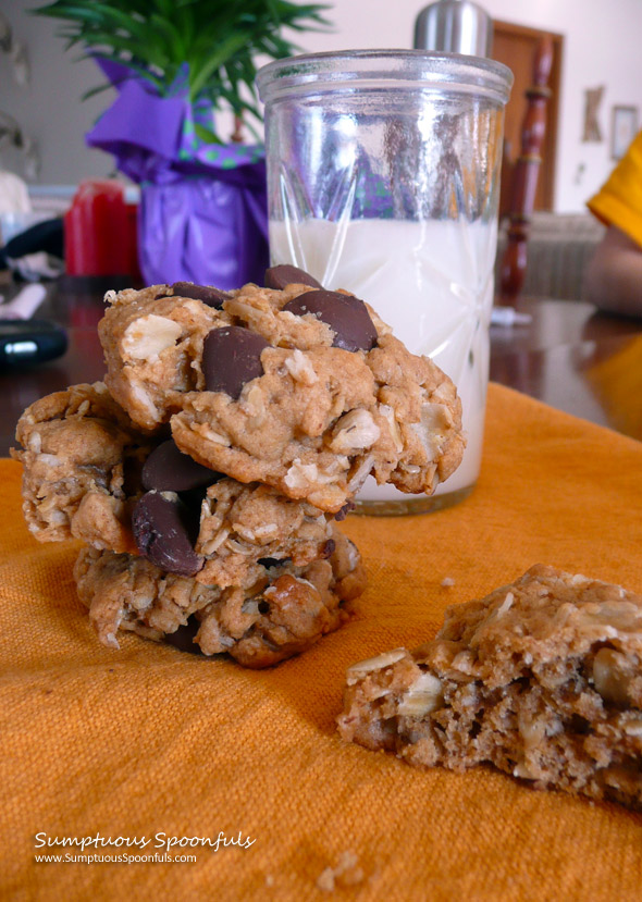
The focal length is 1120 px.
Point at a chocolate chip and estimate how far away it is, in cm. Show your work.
Pixel: (338, 318)
Endpoints: (299, 295), (375, 338)
Size in the image = √((375 − 299)² + (338 − 295)²) = 87 px
Physical size ≈ 1.8 cm
Depth = focal length × physical size ÷ size in the image = 1120 × 1.8 ÷ 87 = 23.2 cm
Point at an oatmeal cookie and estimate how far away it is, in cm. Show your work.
Pixel: (285, 388)
Endpoints: (99, 330), (461, 444)
Size in the image = √((461 − 99)² + (444 − 330)²) = 380 px
Physical size ≈ 7.5 cm
Depth = focal length × physical size ÷ size in the image = 1120 × 7.5 ÷ 380 = 22.1 cm
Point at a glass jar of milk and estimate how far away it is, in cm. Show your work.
Pixel: (394, 207)
Endpoints: (358, 50), (463, 497)
Size in the image = √((463 − 358)² + (497 − 50)²) = 459 px
Physical size ≈ 12.7 cm
Depth = focal length × physical size ÷ size in the image = 1120 × 12.7 ÷ 459 = 31.0 cm
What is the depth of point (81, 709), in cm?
21.8
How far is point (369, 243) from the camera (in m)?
0.307
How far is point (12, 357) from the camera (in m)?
0.458
